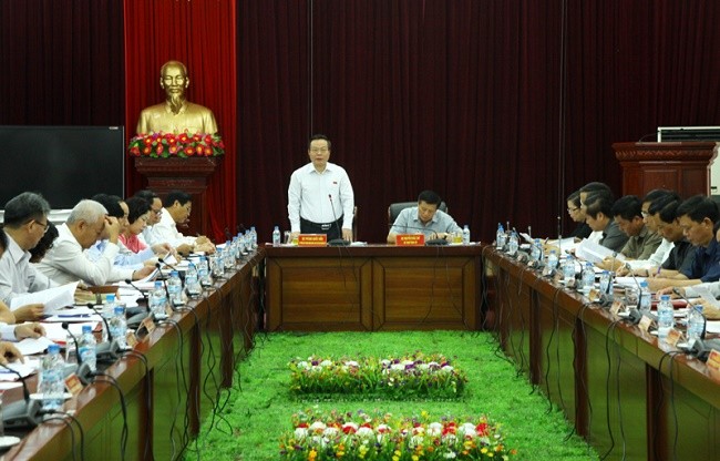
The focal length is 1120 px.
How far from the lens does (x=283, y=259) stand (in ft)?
25.4

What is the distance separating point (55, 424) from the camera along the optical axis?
2270mm

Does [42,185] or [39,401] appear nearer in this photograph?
[39,401]

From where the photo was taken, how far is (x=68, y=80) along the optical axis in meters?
10.7

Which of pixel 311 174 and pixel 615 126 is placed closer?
pixel 311 174

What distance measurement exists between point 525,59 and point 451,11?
856 millimetres

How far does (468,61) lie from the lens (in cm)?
1092

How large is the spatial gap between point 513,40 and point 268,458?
287 inches

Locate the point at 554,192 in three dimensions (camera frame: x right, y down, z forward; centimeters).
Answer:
(191, -38, 1104)

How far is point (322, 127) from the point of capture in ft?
36.0

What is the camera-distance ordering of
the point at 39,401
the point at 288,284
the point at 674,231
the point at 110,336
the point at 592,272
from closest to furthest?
the point at 39,401 → the point at 110,336 → the point at 592,272 → the point at 674,231 → the point at 288,284

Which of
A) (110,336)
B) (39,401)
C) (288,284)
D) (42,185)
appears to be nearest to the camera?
(39,401)

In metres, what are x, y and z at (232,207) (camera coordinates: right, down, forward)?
(-1.22, -0.22, 10.73)

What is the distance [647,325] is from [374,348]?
3558 millimetres

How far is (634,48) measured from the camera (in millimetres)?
10867

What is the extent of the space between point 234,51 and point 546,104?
307cm

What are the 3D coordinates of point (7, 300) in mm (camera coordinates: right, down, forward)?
(-1360, 271, 4320)

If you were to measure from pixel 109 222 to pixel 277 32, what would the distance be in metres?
5.44

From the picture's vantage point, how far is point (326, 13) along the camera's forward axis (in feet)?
35.6

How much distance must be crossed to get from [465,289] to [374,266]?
658mm

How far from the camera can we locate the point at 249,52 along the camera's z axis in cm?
1084

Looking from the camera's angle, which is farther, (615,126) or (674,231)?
(615,126)

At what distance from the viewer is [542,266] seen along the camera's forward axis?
5957 mm
